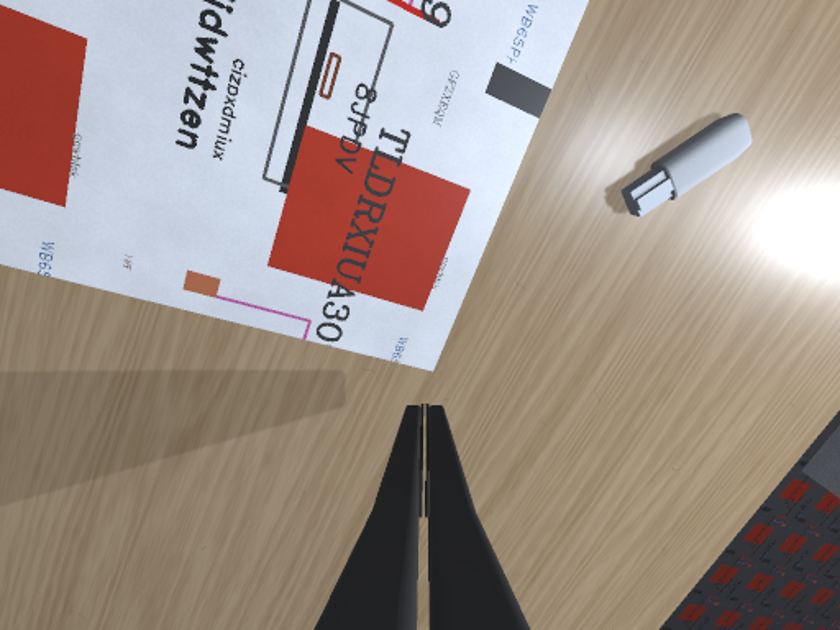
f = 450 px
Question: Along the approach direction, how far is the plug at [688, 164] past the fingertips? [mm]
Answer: 42 mm

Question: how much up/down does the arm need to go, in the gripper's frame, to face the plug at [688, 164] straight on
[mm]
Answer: up: 87 mm

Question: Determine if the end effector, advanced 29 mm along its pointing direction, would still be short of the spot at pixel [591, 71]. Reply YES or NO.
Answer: YES

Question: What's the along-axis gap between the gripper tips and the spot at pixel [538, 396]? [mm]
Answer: 50 mm

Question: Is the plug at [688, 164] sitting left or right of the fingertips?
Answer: right

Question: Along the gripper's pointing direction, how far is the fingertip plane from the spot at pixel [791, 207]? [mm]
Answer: 68 mm

